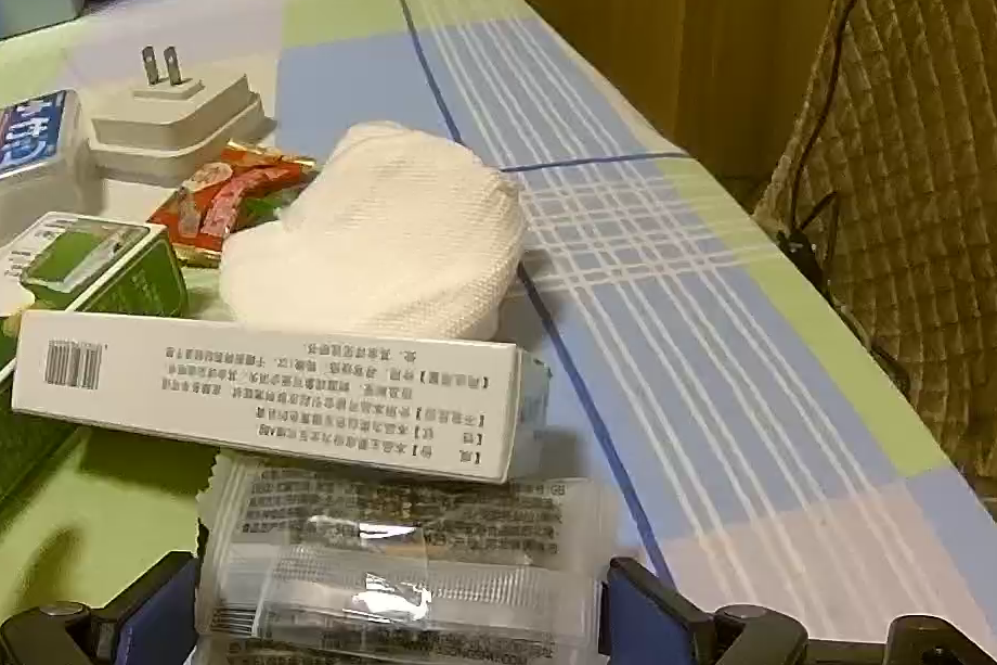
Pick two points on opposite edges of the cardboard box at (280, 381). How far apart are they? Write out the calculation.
Actual size ≈ 2.5 cm
Opposite edges: (274, 453), (285, 331)
Size in pixels = √((285 − 274)² + (453 − 331)²) = 122 px
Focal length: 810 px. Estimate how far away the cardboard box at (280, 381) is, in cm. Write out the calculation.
Distance from the camera = focal length × actual size / size in pixels = 810 × 2.5 / 122 = 16.6 cm
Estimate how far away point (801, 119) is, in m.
0.755
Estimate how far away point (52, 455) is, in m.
0.213
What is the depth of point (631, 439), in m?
0.201
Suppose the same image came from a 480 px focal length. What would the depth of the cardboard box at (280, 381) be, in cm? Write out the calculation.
Distance from the camera = focal length × actual size / size in pixels = 480 × 2.5 / 122 = 9.8 cm
